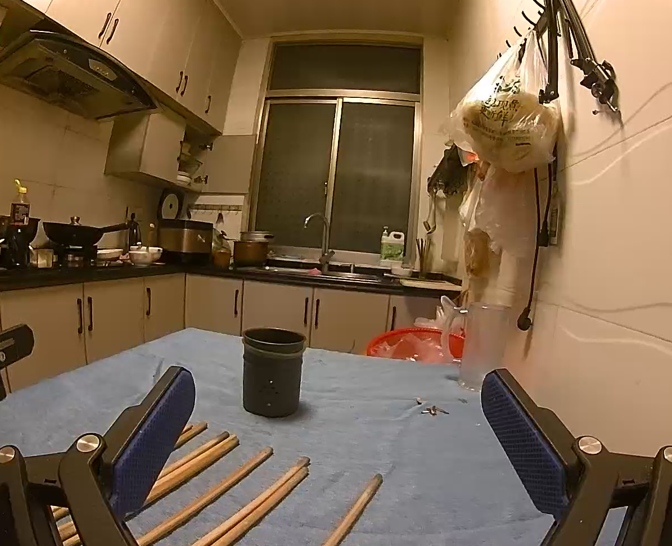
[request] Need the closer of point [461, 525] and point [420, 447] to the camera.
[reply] Point [461, 525]
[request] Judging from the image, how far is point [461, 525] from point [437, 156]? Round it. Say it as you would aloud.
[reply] Seven feet
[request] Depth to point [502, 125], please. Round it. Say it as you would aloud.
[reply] Two feet
